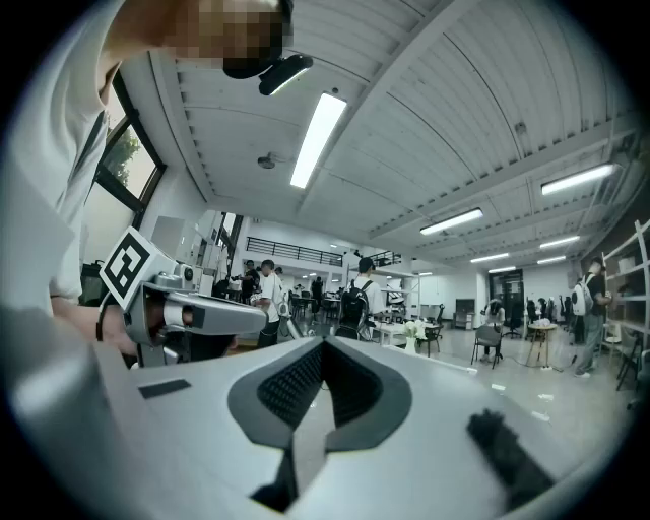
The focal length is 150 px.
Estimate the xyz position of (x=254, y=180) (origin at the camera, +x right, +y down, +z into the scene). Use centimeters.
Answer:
(-123.5, -132.6, 221.8)

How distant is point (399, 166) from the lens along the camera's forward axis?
174.6cm

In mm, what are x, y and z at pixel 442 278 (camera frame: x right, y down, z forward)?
(4546, 746, 5297)

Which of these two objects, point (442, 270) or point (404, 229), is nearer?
point (404, 229)

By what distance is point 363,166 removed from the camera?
1856 mm

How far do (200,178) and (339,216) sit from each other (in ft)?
9.032

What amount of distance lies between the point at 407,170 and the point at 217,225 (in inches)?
166.53

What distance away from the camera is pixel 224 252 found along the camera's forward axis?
295.3 cm

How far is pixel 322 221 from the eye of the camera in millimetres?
3380

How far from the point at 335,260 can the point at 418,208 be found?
10.632 feet

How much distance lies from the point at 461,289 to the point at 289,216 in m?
6.186

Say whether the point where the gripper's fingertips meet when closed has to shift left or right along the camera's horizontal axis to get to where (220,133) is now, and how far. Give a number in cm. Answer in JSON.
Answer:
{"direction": "left", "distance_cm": 131.3}

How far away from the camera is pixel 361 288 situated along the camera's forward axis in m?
1.630

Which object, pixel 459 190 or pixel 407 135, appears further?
pixel 459 190

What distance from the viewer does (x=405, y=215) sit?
2.868 m

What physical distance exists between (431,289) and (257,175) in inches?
264.84

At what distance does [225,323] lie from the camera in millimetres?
129

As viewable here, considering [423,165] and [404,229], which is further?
[404,229]

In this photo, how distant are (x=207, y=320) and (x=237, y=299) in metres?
4.408

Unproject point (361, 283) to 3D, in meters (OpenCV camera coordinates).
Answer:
(0.361, 0.266, 1.684)

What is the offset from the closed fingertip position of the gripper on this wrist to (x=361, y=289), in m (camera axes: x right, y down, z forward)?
(0.349, 0.265, 1.486)

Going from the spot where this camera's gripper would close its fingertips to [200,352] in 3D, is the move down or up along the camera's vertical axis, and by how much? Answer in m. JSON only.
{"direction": "down", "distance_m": 0.046}

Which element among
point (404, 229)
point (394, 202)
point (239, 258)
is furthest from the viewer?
point (239, 258)

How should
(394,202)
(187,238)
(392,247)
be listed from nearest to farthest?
(187,238) → (394,202) → (392,247)

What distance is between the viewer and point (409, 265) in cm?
439.7

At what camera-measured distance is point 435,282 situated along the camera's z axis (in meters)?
5.378

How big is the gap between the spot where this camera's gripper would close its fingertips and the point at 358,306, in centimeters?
151.4
